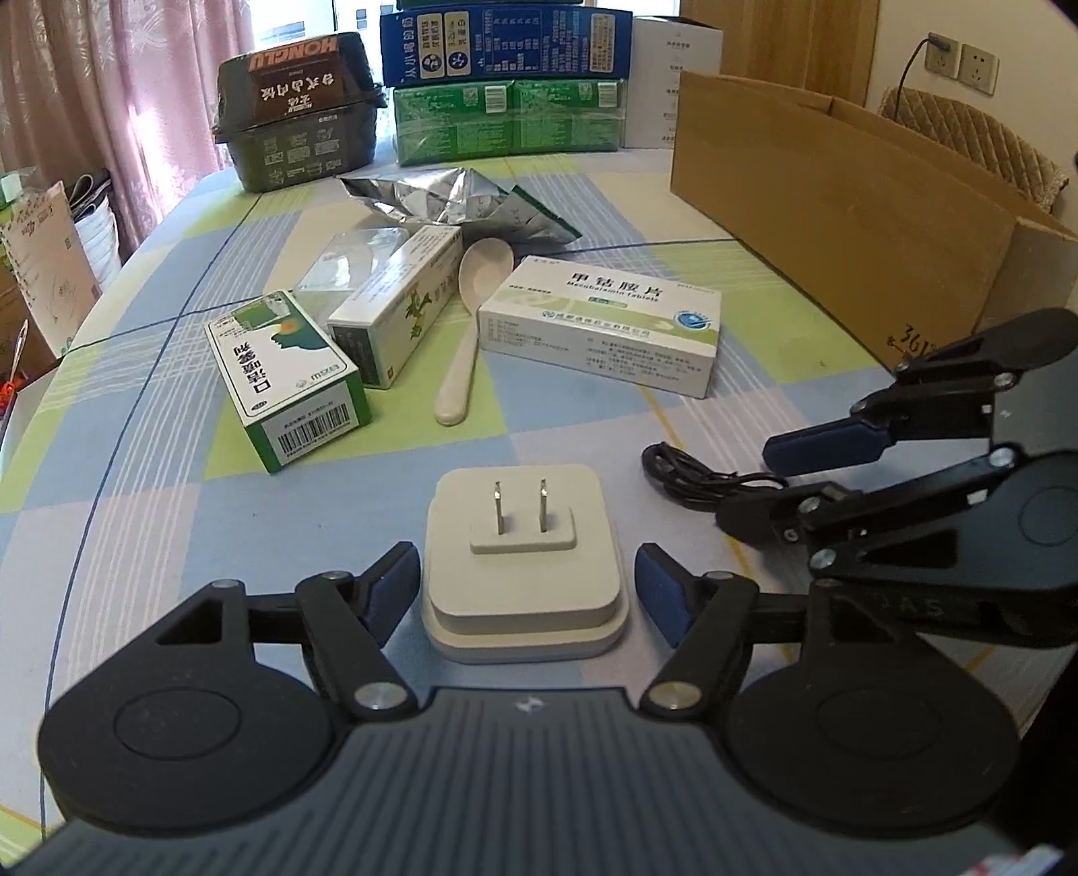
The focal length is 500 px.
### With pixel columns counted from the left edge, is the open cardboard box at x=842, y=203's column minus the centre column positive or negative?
positive

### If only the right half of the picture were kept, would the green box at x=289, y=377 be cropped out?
yes

